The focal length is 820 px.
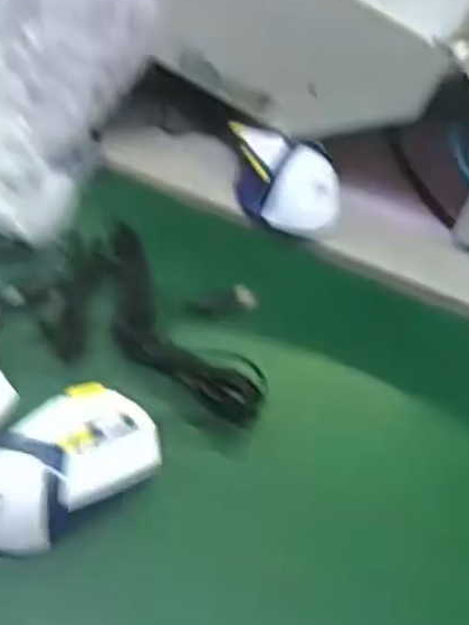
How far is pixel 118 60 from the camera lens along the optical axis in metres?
0.618

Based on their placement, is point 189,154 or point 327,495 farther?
point 189,154

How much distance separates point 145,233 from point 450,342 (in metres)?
0.278

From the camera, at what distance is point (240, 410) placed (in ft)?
1.723

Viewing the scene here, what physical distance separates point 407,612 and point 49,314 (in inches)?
11.90

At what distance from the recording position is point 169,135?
687 millimetres

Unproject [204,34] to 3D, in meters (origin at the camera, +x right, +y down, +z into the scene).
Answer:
(-0.022, -0.201, 0.599)

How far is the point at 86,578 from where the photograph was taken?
0.499 m

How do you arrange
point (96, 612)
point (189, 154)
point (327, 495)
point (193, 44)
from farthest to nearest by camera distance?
point (189, 154) → point (193, 44) → point (327, 495) → point (96, 612)

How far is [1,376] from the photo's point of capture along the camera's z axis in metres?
0.512

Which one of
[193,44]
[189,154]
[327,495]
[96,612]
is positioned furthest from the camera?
[189,154]

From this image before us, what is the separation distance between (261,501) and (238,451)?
3.7 cm

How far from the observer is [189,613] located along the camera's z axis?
517 mm

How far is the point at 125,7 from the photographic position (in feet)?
1.977

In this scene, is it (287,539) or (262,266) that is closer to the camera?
(287,539)

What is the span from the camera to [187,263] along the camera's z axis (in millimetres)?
725

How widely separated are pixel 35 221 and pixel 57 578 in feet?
0.837

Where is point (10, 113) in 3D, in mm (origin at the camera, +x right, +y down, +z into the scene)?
(-172, -152, 620)

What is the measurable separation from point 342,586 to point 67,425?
21.1 centimetres

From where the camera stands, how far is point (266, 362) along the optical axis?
556 mm

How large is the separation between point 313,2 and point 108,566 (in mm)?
388

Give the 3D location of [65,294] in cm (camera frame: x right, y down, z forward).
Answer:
(-11.4, -1.2, 54.4)
